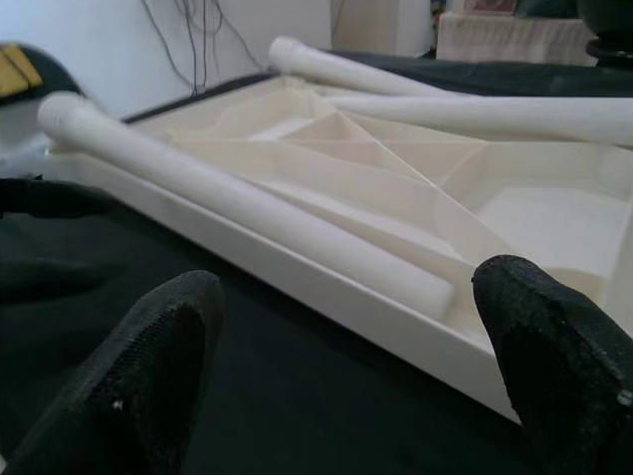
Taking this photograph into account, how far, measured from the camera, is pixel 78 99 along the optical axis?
359 millimetres

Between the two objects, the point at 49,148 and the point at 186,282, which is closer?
the point at 186,282

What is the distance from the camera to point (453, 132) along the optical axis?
0.412 meters

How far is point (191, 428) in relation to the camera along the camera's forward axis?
77 mm

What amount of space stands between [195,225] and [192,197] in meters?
0.021

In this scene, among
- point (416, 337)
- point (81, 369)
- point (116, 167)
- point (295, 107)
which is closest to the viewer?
point (81, 369)

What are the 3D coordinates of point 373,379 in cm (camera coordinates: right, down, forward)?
(2.9, 7.2, 20.8)

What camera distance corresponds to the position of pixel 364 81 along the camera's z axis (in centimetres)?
51.7

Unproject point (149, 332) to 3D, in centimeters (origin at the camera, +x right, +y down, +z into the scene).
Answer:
(-2.8, 1.6, 6.8)

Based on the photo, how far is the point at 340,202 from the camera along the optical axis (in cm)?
33.0

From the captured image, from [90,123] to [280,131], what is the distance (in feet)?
0.676

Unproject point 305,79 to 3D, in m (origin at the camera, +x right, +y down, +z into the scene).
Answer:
(-0.015, -0.224, 0.573)

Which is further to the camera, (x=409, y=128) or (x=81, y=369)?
(x=409, y=128)

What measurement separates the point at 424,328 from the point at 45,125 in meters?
0.373

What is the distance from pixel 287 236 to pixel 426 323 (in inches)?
3.64

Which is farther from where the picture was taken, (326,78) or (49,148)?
(326,78)

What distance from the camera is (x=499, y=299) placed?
8.7 centimetres

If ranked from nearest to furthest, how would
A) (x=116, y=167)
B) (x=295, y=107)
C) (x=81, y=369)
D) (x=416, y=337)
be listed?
(x=81, y=369) → (x=416, y=337) → (x=116, y=167) → (x=295, y=107)

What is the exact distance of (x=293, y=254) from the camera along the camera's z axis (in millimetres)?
237

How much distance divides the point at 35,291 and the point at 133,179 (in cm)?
12.5

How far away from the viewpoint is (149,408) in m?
0.064

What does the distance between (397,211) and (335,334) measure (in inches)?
4.59

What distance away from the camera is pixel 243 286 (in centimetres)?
26.8
